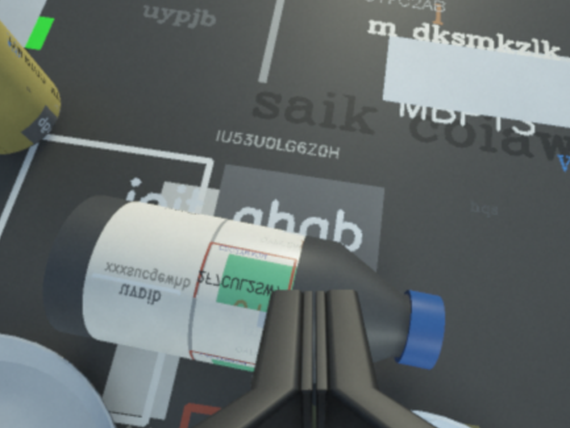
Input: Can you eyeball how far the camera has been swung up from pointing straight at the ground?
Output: 20°
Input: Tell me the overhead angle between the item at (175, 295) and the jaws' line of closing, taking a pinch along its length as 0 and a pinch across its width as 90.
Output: 11°
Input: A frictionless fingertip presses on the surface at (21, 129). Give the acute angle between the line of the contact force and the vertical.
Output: 90°
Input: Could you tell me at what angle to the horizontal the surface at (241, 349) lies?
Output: 51°
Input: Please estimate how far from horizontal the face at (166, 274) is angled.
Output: 5°
